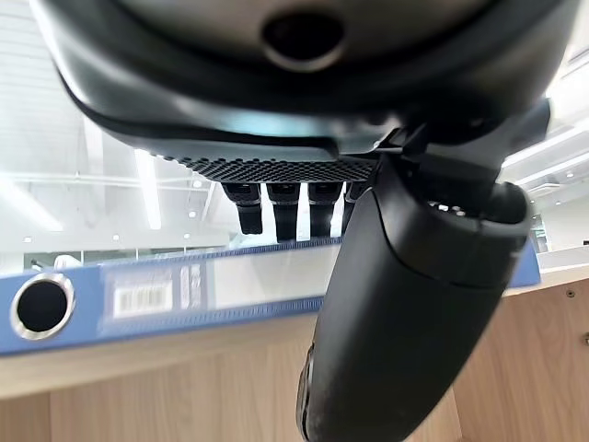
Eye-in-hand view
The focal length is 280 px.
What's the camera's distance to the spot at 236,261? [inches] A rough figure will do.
roughly 5 inches
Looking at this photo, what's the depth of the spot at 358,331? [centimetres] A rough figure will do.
roughly 7 centimetres
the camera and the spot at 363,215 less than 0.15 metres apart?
yes
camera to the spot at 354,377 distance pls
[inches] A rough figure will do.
roughly 3 inches
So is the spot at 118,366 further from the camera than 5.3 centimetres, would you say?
yes
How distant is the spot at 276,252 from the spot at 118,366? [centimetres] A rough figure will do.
roughly 9 centimetres
